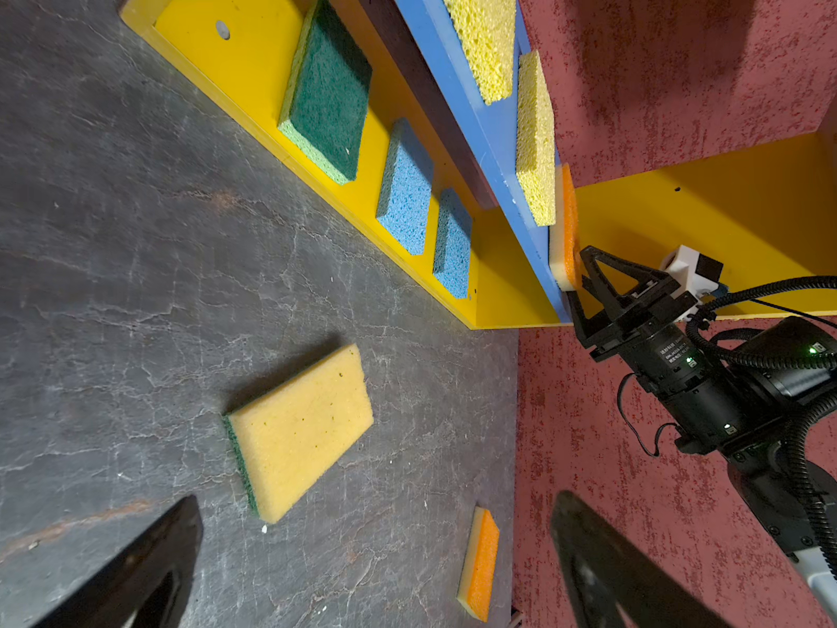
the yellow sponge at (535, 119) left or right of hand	Right.
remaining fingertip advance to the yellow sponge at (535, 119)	25.3 cm.
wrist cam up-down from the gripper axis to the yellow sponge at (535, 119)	Up by 9.0 cm.
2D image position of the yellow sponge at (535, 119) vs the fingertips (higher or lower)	Higher.
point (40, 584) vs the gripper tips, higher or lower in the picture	Lower.
